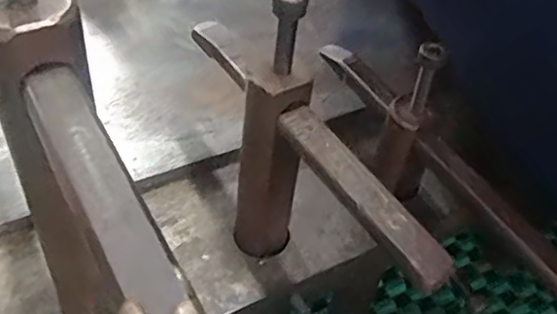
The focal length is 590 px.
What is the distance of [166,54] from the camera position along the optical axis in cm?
29.0

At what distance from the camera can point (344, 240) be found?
0.234 metres

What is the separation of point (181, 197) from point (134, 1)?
131 mm

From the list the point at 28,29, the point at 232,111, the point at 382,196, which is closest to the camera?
the point at 28,29

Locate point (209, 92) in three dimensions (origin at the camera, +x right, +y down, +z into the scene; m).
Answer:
(-0.032, -0.030, 0.272)

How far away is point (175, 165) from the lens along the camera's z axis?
0.240m

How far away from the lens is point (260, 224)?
0.217 meters

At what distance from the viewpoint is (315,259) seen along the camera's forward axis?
0.743 feet

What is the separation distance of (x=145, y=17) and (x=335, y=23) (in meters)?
0.101

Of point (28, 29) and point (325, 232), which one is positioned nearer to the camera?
point (28, 29)

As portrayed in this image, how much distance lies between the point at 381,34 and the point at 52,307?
0.212 meters

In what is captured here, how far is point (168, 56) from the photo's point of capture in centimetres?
28.9

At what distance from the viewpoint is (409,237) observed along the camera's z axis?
0.488 feet

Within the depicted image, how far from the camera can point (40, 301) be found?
0.667 ft

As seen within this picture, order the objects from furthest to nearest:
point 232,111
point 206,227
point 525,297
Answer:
1. point 525,297
2. point 232,111
3. point 206,227

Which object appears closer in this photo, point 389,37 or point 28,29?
point 28,29

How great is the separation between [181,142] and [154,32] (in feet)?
0.266

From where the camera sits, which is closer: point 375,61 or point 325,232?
point 325,232

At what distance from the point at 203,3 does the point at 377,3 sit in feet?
0.333

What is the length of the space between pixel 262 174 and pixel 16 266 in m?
0.095

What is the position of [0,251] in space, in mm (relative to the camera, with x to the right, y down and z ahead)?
(-100, 34, 215)

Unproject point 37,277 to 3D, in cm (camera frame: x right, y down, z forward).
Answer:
(-8.5, 4.2, 21.0)

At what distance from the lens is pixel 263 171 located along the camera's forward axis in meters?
0.196
